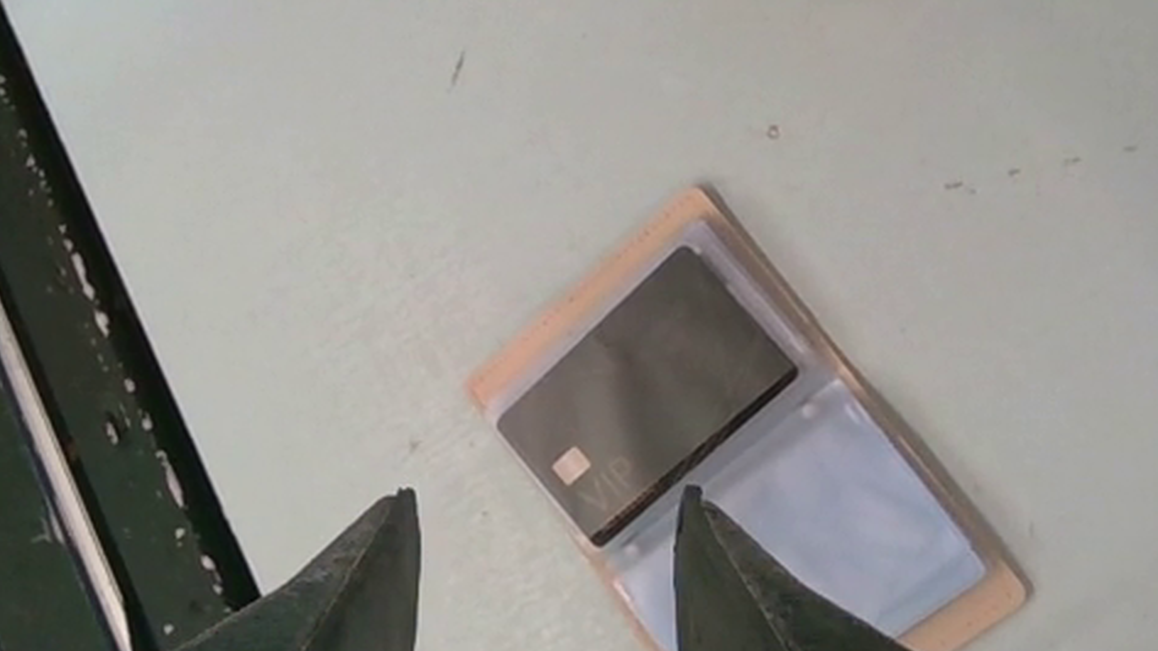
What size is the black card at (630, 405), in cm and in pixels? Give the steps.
Real size ~ 8.4 cm
Edge pixels: (543, 483), (741, 308)
Size in the image = sqrt((741 - 543)**2 + (483 - 308)**2) = 264 px
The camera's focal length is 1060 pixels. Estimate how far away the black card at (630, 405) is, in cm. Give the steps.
Depth = focal length * real size / size in the image = 1060 * 8.4 / 264 = 33.7 cm
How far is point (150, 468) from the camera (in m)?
0.422
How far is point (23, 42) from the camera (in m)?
0.458
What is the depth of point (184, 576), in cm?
41.4
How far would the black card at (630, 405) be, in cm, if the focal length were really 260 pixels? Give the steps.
Depth = focal length * real size / size in the image = 260 * 8.4 / 264 = 8.3 cm
